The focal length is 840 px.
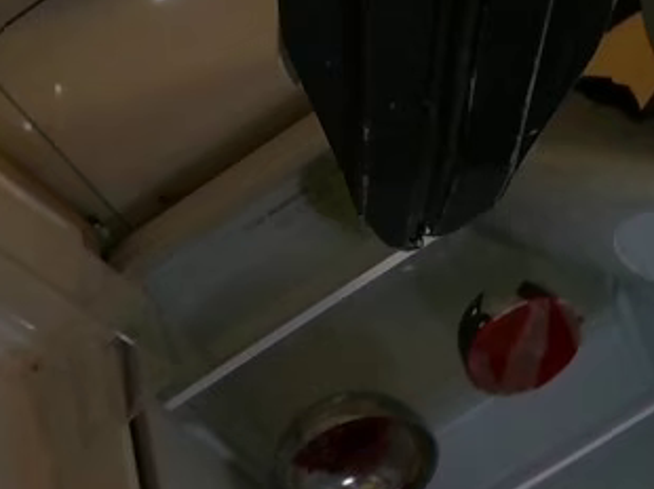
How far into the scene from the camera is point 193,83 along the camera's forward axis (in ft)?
3.054

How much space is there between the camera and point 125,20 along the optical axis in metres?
0.879

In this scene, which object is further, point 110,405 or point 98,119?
point 98,119

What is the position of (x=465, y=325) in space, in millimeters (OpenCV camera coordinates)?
(131, 77, 784)

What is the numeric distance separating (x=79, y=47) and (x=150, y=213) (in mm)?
211

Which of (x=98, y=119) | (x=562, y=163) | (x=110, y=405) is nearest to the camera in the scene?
(x=562, y=163)

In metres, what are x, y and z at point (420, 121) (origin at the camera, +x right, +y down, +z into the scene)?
(0.009, -0.012, 0.083)

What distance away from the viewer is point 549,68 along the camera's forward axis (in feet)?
0.258

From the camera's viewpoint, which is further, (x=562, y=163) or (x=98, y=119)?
(x=98, y=119)

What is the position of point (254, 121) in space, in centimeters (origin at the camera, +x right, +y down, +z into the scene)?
(-8.2, -13.8, 97.1)

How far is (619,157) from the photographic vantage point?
1.293ft

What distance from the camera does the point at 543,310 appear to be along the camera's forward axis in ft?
2.515

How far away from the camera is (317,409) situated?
799 millimetres

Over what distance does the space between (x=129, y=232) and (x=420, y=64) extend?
959mm

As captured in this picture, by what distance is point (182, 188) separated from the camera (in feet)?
3.270

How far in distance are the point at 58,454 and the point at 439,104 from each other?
0.587 metres

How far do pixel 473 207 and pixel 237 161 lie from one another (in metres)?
0.909

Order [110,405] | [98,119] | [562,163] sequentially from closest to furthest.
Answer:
[562,163] → [110,405] → [98,119]

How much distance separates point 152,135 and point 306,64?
896 mm

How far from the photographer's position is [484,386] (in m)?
0.787

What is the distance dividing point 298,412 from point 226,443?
0.254 ft

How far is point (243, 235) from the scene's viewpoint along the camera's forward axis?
2.975 ft
